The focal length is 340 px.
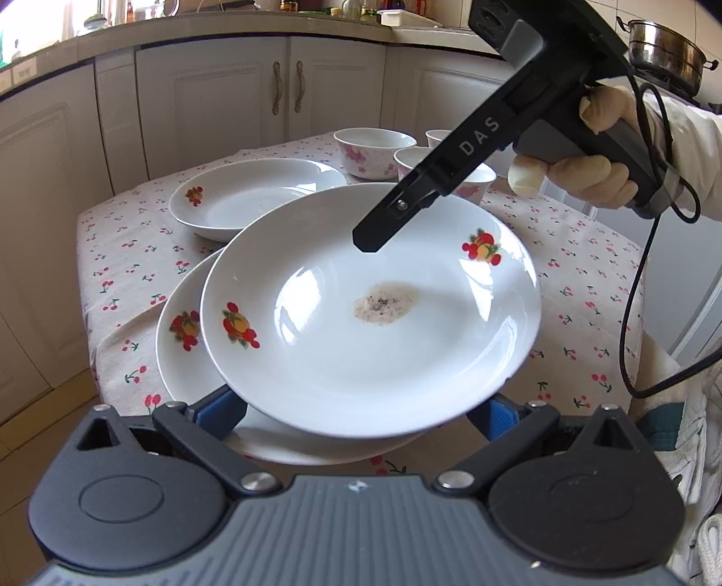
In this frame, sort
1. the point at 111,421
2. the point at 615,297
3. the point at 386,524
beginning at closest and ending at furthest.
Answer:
the point at 386,524, the point at 111,421, the point at 615,297

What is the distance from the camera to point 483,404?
0.11m

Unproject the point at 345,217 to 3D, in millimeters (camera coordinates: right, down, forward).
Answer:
(-7, -53, 207)

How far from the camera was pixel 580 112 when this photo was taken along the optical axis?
128 millimetres

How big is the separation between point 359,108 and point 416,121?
18.3 centimetres

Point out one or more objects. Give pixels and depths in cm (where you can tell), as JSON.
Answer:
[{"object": "pot", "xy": [664, 40]}, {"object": "brown stain", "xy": [370, 315], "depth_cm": 18.0}]

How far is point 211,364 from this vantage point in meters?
0.17

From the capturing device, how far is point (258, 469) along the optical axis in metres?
0.06

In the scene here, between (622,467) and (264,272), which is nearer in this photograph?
(622,467)

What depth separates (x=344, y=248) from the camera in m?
0.20

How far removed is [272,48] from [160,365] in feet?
2.64

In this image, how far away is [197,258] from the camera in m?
0.27

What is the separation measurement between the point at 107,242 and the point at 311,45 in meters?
0.73

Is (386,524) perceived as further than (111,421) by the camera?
No

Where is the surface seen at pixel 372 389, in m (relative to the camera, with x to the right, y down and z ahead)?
(0.007, 0.039, 0.150)

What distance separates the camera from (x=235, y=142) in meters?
0.71

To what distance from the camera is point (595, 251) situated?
1.064 ft

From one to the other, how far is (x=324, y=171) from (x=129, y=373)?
11.13 inches
